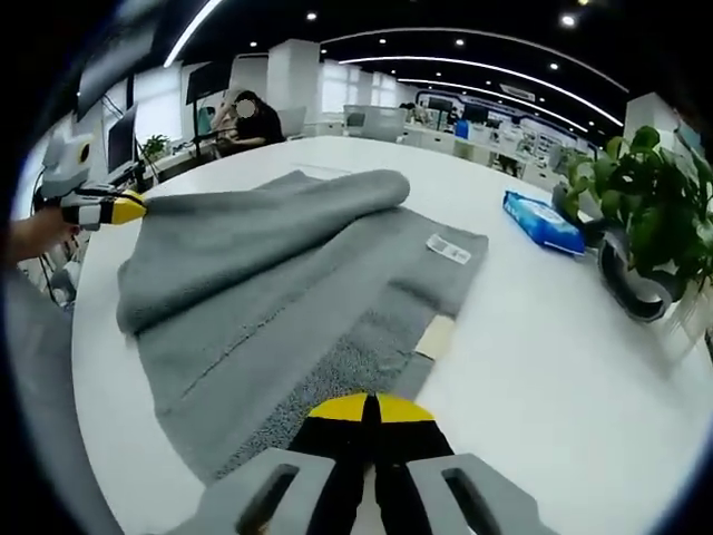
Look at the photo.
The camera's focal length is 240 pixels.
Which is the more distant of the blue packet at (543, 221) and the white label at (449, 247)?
blue packet
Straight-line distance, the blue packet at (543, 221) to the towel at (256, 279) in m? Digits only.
0.383
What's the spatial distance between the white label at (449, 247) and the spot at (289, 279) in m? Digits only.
0.161
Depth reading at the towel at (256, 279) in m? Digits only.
0.186
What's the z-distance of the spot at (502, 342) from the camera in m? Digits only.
0.152
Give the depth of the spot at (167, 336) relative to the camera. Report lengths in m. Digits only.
0.128
